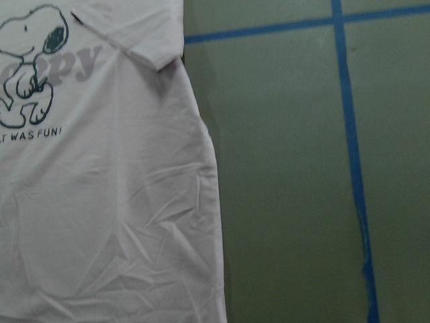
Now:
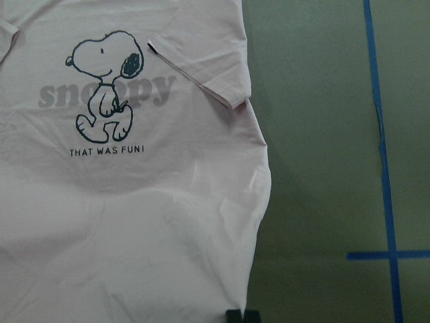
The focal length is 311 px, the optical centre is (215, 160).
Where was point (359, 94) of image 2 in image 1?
[332, 187]
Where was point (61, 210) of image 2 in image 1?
out of view
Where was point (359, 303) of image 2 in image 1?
out of view
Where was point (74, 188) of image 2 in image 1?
out of view
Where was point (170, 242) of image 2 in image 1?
out of view
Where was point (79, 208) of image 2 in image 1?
out of view
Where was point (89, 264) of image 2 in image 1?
out of view
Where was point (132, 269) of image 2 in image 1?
out of view
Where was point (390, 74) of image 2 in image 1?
[378, 157]
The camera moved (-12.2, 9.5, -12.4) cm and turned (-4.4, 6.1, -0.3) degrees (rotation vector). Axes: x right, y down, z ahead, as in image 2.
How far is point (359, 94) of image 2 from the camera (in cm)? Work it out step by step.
Match in image 1: (332, 187)
Lens distortion: small
Corrected for the turn = (332, 187) rotated by (4.4, -6.1, 0.3) degrees = (295, 163)
Shift in y = 163 - 94 = 69 px
Pixels from centre = 163 - 160 = 3 px
Depth = (focal length * move down - pixels from centre * move ahead) / shift = (311 * 9.5 - 3 * (-12.4)) / 69 = (2954.5 - (-37.2)) / 69 = 2991.7 / 69 = 43.4 cm
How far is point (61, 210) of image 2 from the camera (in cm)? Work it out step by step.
Match in image 1: out of view, so can't triangulate
Depth by eye ~ 41.5 cm
